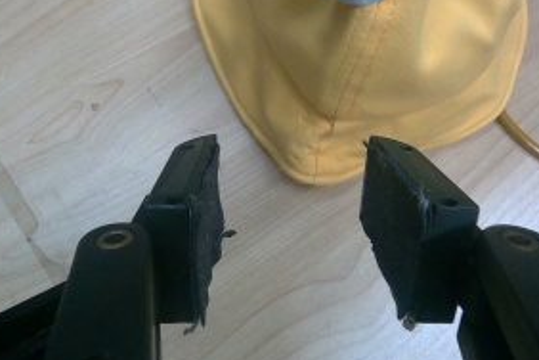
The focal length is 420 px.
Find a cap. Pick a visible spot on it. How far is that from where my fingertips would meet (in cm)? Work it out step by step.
Where the fingertips would meet: pixel (289, 184), depth ≈ 11.4 cm
Cap: pixel (362, 20), depth ≈ 14.5 cm
Ahead = object depth - fingertip depth = 14.5 - 11.4 = 3.1 cm
Right of the fingertips ≈ 2.8 cm
Down from the fingertips ≈ -5.5 cm
Distance = √(ahead² + right² + down²) = √(3.1² + 2.8² + (-5.5)²) = 6.9 cm
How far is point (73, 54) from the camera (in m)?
0.245
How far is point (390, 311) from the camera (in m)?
0.206
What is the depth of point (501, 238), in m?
0.070
